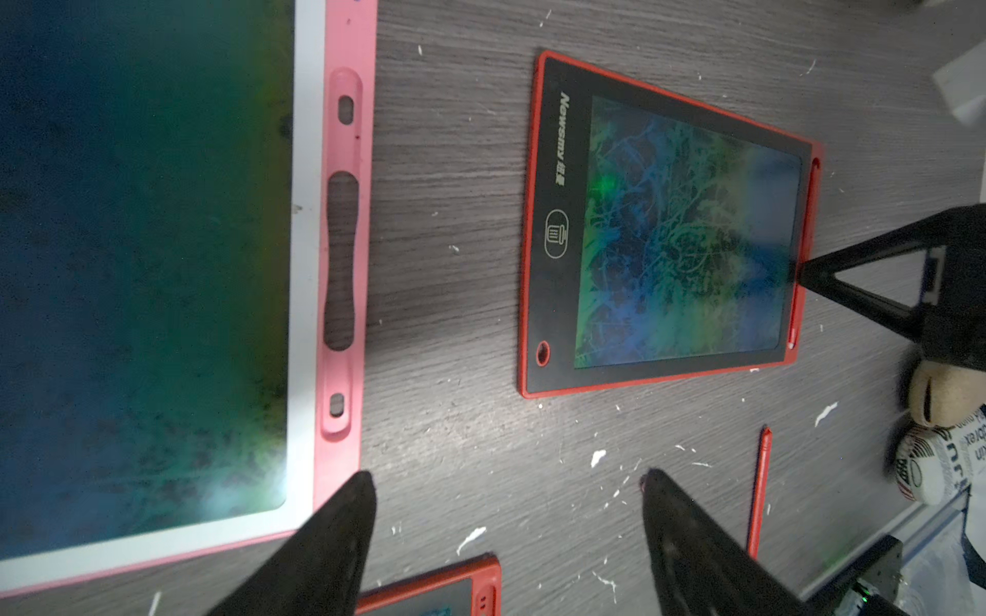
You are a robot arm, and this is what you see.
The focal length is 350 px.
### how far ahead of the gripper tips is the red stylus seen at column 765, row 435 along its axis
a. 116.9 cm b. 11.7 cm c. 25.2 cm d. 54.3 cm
b

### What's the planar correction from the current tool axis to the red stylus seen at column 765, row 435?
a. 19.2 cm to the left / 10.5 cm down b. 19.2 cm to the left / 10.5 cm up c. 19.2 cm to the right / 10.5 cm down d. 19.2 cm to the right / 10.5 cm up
c

